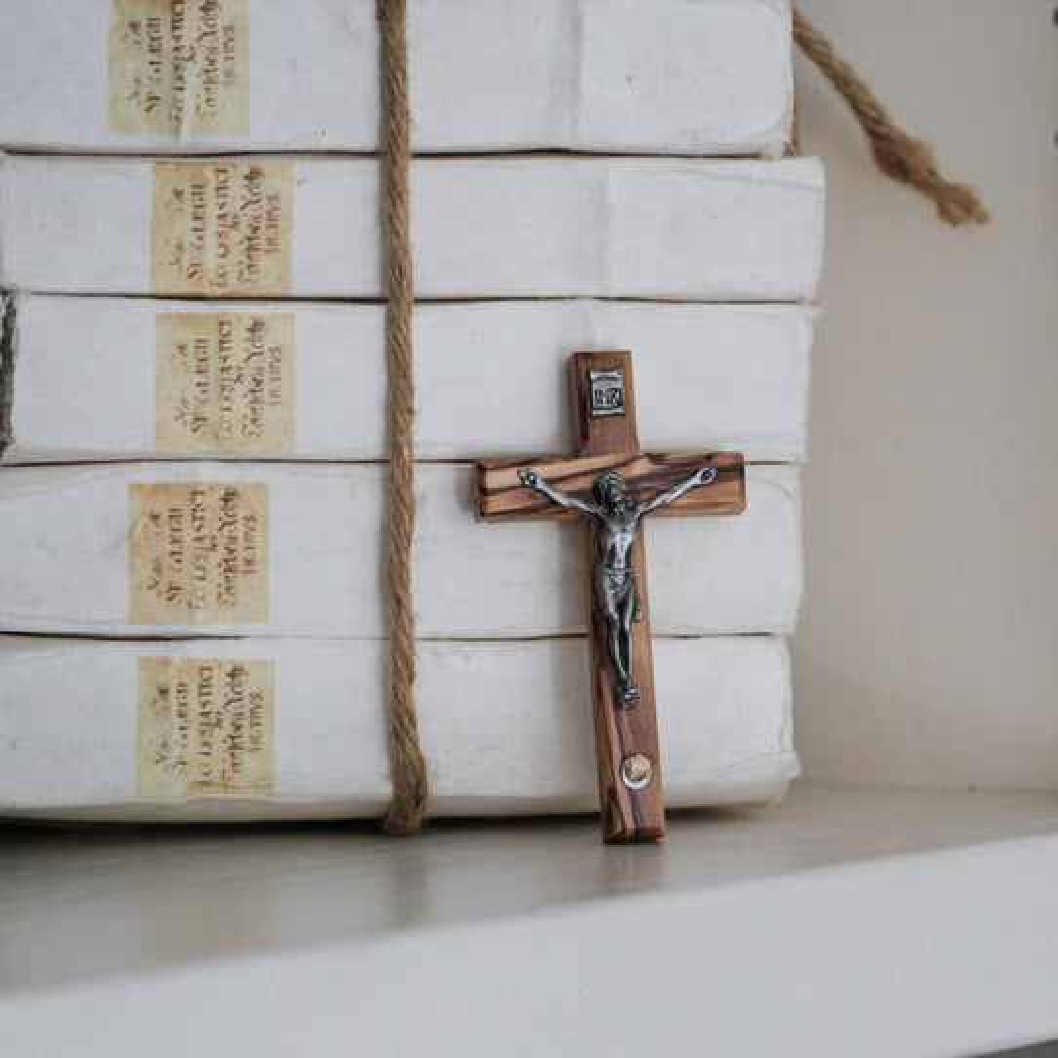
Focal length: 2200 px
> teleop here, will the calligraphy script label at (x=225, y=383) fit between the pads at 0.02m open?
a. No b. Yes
a
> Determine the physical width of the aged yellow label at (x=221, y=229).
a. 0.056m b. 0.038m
b
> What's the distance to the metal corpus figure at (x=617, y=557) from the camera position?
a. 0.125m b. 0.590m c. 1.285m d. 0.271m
b
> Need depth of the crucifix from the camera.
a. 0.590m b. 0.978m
a
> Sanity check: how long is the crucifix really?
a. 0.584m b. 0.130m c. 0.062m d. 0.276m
b
